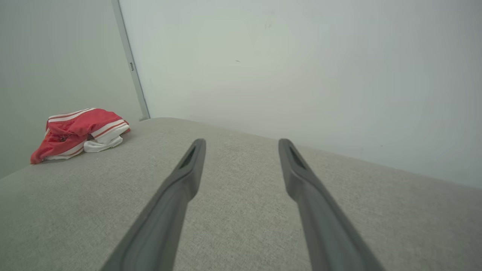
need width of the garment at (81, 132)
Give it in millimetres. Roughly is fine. For the garment at (81, 132), the width is 92 mm.
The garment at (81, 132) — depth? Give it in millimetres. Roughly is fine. From the viewpoint of this photo, the garment at (81, 132) is 376 mm away.
